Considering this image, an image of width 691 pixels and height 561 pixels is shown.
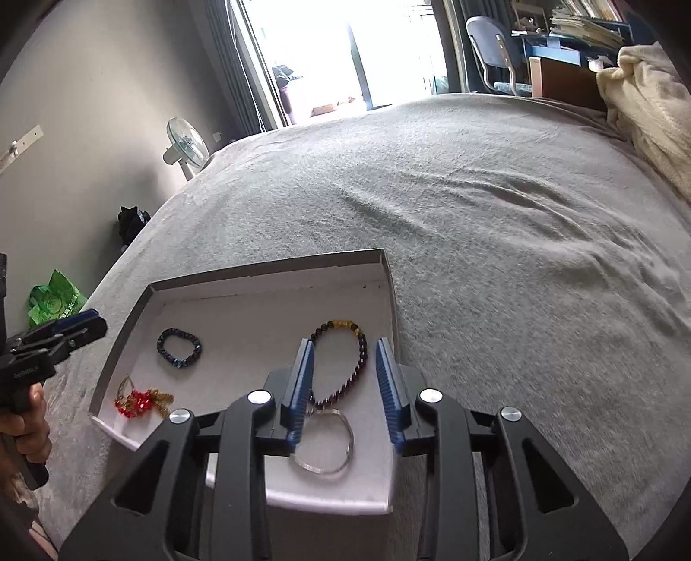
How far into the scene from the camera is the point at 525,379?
0.142 metres

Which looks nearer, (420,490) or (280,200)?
(420,490)

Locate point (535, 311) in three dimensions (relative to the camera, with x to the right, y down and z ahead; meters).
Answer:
(0.156, 0.023, 0.173)

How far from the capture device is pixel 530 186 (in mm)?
285

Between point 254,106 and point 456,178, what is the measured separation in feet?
7.450

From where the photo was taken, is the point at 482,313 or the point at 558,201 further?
the point at 558,201

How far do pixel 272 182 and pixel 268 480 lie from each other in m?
0.472

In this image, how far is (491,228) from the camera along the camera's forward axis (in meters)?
0.248

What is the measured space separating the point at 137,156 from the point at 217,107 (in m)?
1.036

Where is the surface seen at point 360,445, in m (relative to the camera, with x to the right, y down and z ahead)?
(0.012, 0.105, 0.148)

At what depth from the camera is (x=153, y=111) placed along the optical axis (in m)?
1.204

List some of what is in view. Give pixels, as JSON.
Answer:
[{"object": "silver ring bangle", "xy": [324, 445]}, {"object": "blue beaded bracelet", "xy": [179, 348]}]

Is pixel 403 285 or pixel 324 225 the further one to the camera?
pixel 324 225

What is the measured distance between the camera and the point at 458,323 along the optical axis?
18.9cm

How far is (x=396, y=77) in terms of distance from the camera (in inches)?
72.07

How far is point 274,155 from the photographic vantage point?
0.602 metres

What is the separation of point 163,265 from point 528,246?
20.10 inches

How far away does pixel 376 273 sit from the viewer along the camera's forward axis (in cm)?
23.2
